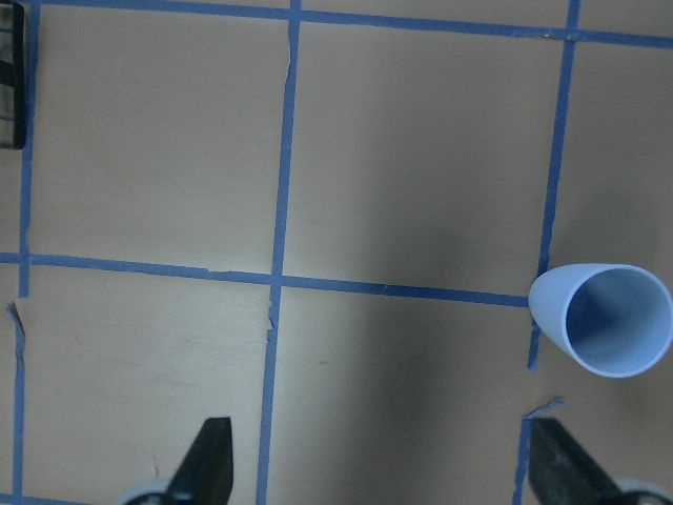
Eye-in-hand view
What's the straight-line gap from fingertip to the cup @ (606, 312)? 33.5 cm
